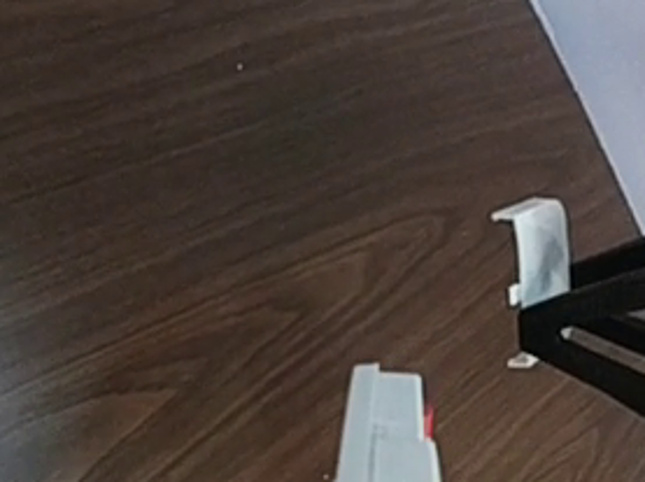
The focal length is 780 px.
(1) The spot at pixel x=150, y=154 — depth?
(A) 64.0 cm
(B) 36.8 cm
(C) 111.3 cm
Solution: (B) 36.8 cm
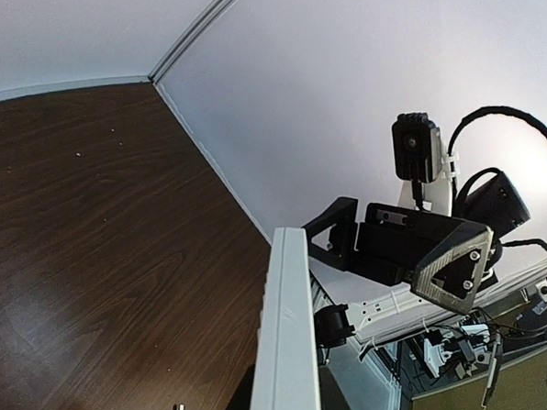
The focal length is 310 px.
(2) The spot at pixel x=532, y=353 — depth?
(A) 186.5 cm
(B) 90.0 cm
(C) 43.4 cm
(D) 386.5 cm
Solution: (A) 186.5 cm
